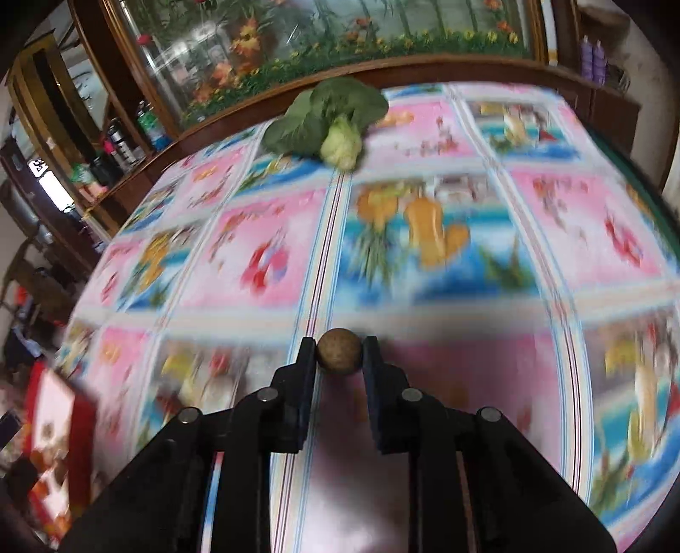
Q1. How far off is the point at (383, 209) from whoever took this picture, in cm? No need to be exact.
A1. 18 cm

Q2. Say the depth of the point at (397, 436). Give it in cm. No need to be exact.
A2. 6 cm

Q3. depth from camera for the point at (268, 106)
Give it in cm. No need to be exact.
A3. 88 cm

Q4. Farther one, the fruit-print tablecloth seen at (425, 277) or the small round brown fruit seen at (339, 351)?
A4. the fruit-print tablecloth

